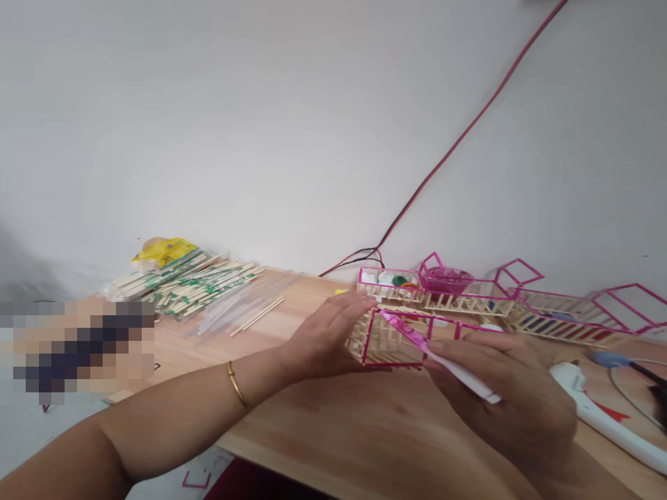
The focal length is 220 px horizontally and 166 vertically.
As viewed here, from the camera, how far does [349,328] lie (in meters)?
0.26

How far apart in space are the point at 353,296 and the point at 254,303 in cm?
22.3

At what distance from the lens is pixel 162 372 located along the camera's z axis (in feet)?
0.84

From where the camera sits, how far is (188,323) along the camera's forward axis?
335mm

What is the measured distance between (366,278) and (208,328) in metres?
0.32

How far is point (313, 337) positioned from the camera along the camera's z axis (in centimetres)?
25.5

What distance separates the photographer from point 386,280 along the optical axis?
492mm

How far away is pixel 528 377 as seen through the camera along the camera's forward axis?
0.667ft

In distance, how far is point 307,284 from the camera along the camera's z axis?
509 millimetres

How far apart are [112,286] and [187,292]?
0.14 m

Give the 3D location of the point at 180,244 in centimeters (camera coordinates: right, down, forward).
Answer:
(-34.4, -1.6, 43.0)

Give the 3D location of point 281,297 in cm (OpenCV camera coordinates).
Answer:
(-11.1, 13.3, 44.3)

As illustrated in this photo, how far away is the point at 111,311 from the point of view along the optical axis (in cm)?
43.1

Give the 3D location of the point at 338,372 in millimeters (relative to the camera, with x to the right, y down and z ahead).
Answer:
(2, 187, 261)

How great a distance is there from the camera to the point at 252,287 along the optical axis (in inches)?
17.75
